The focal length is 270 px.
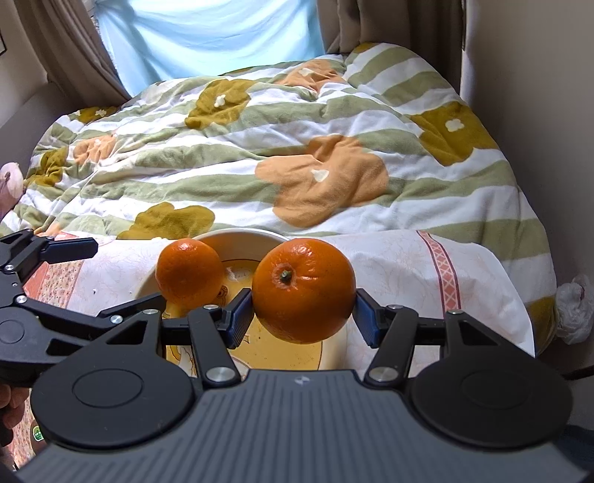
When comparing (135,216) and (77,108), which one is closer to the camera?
(135,216)

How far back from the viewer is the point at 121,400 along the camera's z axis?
0.131 ft

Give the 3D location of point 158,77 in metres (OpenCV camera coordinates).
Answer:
(-0.793, -0.849, 1.238)

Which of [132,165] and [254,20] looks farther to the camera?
[254,20]

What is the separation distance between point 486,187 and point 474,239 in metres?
0.11

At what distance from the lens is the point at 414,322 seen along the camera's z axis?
0.08m

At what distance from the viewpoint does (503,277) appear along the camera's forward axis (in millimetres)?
207

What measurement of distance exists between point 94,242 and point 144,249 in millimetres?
135

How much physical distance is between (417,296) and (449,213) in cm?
29.6

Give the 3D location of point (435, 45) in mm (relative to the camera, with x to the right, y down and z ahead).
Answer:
(575, -777, 879)

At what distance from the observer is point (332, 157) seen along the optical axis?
0.62m

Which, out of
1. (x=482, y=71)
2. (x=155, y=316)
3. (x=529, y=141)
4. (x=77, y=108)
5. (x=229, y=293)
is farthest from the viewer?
(x=77, y=108)

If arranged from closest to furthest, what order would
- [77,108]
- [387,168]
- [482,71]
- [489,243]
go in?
1. [489,243]
2. [387,168]
3. [482,71]
4. [77,108]

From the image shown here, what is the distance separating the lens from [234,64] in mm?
1198

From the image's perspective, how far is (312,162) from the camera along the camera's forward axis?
61.0 cm

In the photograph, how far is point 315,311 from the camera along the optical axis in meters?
0.12

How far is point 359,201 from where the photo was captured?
540 mm

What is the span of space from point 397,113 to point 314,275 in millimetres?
685

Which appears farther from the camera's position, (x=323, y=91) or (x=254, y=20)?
(x=254, y=20)

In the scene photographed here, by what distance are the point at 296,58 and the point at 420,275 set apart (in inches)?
50.81

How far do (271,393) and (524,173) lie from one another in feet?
3.21

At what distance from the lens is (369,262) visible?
25.1 centimetres

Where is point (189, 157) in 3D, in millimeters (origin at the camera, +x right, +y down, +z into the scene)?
(-305, -195, 703)
